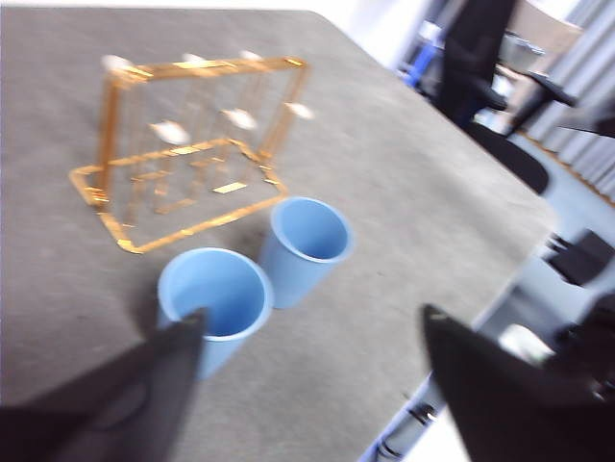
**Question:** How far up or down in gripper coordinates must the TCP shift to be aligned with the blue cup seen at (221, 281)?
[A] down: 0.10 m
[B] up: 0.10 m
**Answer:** A

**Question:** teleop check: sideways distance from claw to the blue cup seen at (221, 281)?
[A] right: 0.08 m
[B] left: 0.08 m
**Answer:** B

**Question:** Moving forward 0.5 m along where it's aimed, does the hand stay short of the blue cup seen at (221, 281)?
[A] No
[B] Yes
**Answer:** A

